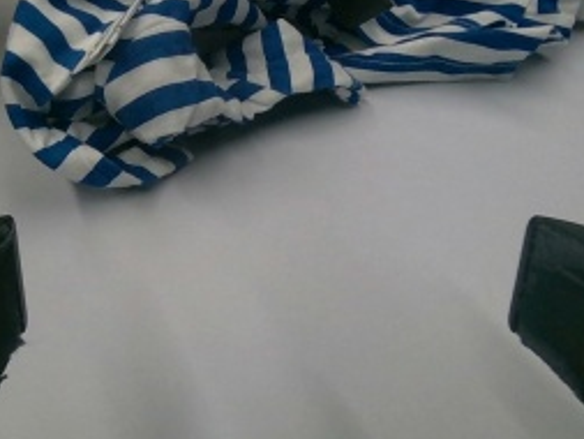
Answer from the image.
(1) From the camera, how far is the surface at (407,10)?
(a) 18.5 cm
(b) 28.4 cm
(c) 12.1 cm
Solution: b
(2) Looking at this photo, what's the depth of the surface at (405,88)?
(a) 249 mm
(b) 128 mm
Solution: a
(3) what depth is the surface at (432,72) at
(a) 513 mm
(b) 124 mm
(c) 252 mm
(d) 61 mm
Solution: c
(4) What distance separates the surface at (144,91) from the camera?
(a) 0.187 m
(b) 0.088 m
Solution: a
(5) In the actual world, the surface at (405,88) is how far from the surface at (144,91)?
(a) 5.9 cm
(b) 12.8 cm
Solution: b
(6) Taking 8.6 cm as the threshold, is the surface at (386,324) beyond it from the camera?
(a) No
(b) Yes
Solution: b
